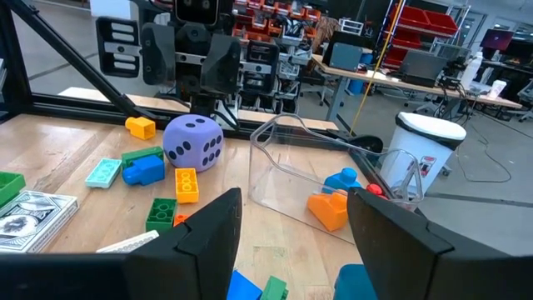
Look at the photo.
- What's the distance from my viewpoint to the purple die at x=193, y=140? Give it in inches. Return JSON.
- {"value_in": 18}
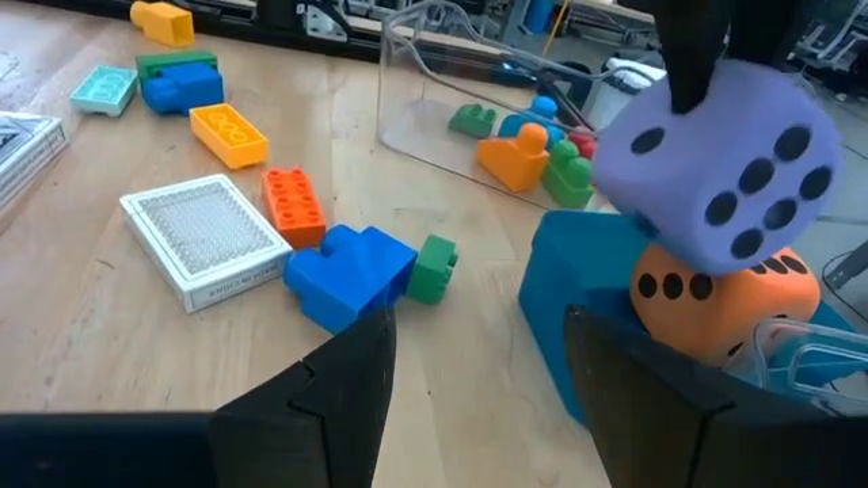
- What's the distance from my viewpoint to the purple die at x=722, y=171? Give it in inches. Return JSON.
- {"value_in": 7}
